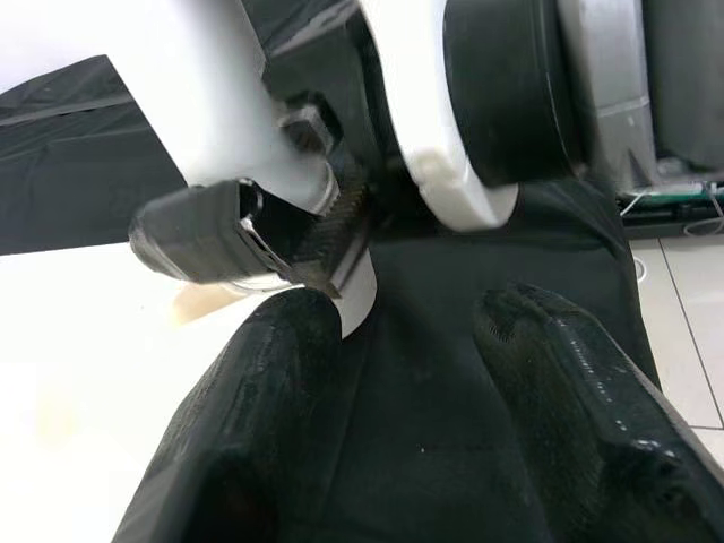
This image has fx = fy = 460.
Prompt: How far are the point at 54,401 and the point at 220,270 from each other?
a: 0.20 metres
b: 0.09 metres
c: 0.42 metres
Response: b

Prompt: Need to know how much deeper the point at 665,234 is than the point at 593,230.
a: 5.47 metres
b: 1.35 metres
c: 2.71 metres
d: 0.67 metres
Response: d

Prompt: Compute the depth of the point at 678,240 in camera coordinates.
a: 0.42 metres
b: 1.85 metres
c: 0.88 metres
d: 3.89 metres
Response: c

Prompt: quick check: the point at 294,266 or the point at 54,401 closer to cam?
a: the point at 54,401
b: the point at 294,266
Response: b

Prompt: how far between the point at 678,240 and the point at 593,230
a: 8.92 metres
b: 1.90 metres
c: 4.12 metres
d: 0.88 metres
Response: d

